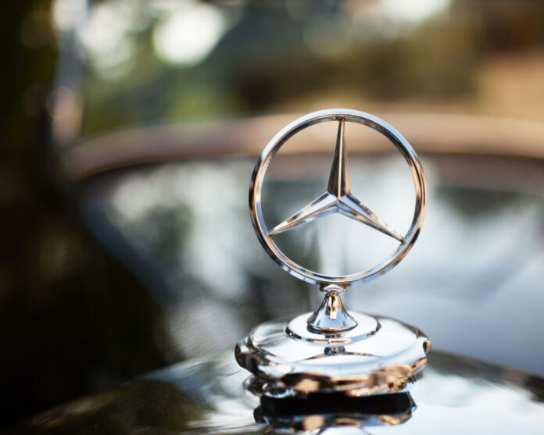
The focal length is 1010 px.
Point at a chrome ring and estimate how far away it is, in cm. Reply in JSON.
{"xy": [282, 141], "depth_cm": 44.1}
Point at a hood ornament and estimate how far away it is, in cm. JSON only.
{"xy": [331, 327], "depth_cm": 44.3}
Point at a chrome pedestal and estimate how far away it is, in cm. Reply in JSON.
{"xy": [334, 354], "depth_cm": 42.7}
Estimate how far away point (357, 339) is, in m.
0.439
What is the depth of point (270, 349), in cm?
43.6
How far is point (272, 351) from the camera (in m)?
0.434
